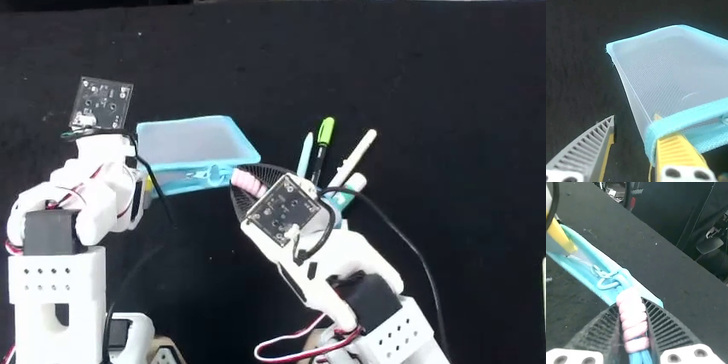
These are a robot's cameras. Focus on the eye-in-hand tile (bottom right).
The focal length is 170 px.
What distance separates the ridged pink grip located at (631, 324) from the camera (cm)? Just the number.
10.9
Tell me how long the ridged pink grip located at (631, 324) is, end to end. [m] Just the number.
0.040
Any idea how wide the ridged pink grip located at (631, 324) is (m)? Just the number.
0.017
